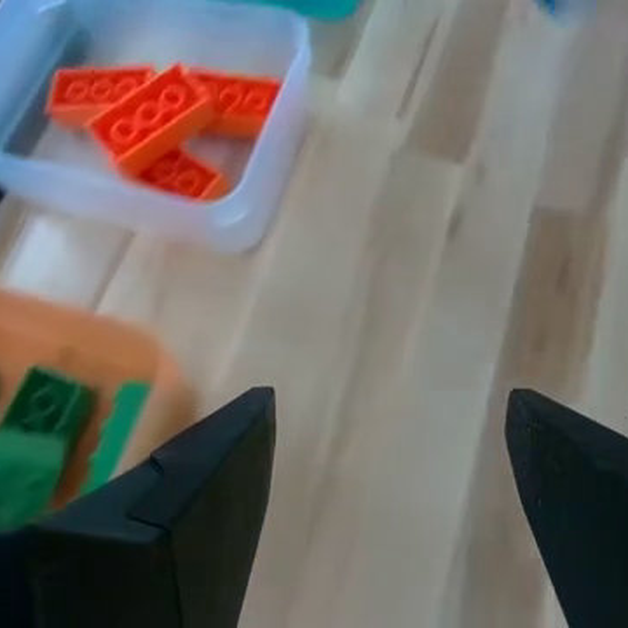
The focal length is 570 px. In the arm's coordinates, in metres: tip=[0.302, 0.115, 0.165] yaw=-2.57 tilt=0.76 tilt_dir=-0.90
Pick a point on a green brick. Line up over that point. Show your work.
Green brick: at (122, 402)
Going straight down, the gripper lands at: (405, 502)
Error right in the image ≈ -0.129 m
Error up in the image ≈ 0.043 m
Image right, in the arm's axes = (cos(yaw), sin(yaw)) = (cos(-2.57), sin(-2.57)) = (-0.841, -0.541)
Image up, in the arm's axes = (-sin(yaw), cos(yaw)) = (0.541, -0.841)
Move = error right * image right + error up * image up = -0.129 * (-0.841, -0.541) + 0.043 * (0.541, -0.841) = (0.132, 0.034) m
New position = tip + move = (0.302, 0.115) + (0.132, 0.034) = (0.434, 0.149) m
Length of the move = sqrt(0.132^2 + 0.034^2) = 0.136 m
Already lined up (within 0.02 m)? 0.136 >= 0.02, so no
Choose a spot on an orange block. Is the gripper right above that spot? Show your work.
Orange block: at (164, 112)
Going straight down, the gripper lands at: (405, 502)
Error right in the image ≈ -0.127 m
Error up in the image ≈ 0.205 m
Image right, in the arm's axes = (cos(yaw), sin(yaw)) = (cos(-2.57), sin(-2.57)) = (-0.841, -0.541)
Image up, in the arm's axes = (-sin(yaw), cos(yaw)) = (0.541, -0.841)
Move = error right * image right + error up * image up = -0.127 * (-0.841, -0.541) + 0.205 * (0.541, -0.841) = (0.218, -0.104) m
New position = tip + move = (0.302, 0.115) + (0.218, -0.104) = (0.520, 0.011) m
Length of the move = sqrt(0.218^2 + (-0.104)^2) = 0.242 m
Lined up (within 0.02 m)? 0.242 >= 0.02, so no
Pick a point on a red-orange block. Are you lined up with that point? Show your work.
Red-orange block: at (243, 93)
Going straight down, the gripper lands at: (405, 502)
Error right in the image ≈ -0.087 m
Error up in the image ≈ 0.229 m
Image right, in the arm's axes = (cos(yaw), sin(yaw)) = (cos(-2.57), sin(-2.57)) = (-0.841, -0.541)
Image up, in the arm's axes = (-sin(yaw), cos(yaw)) = (0.541, -0.841)
Move = error right * image right + error up * image up = -0.087 * (-0.841, -0.541) + 0.229 * (0.541, -0.841) = (0.197, -0.146) m
New position = tip + move = (0.302, 0.115) + (0.197, -0.146) = (0.499, -0.031) m
Length of the move = sqrt(0.197^2 + (-0.146)^2) = 0.245 m
Lined up (within 0.02 m)? 0.245 >= 0.02, so no
